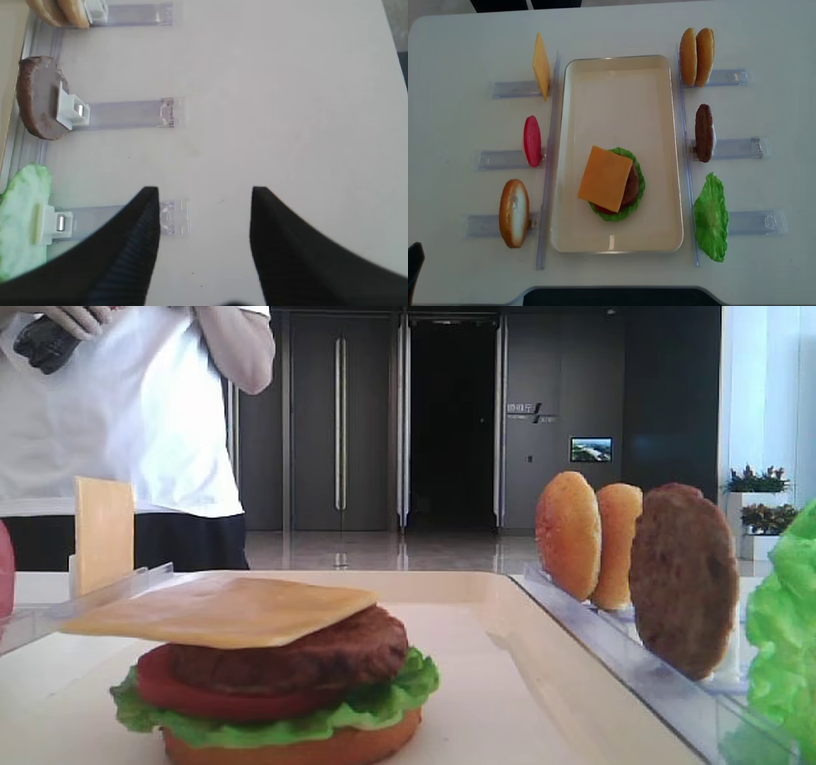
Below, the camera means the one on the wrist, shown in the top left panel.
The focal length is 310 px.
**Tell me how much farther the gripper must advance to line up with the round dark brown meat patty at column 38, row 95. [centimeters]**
19.3

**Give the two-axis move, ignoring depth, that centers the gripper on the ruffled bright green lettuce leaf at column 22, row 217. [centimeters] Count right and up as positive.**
-15.6, -9.0

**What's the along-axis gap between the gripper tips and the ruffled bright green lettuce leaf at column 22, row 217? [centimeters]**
12.3

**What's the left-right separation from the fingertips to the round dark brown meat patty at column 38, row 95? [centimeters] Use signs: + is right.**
-15.9

